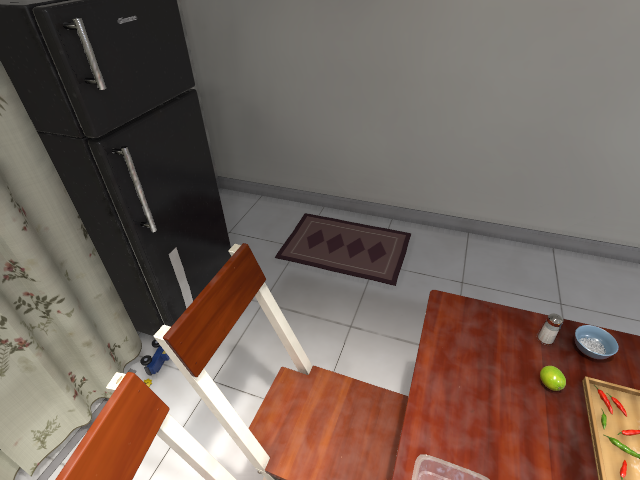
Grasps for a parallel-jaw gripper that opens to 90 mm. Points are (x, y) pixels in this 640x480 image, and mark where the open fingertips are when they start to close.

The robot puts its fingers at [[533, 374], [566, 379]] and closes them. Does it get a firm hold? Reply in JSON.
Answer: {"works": true}

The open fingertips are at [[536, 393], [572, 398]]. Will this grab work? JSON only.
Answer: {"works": false, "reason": "misses"}

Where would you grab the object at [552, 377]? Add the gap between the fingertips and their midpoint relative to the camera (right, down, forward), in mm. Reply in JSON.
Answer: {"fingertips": [[534, 371], [568, 391]], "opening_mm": 74, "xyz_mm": [524, 320, 893]}

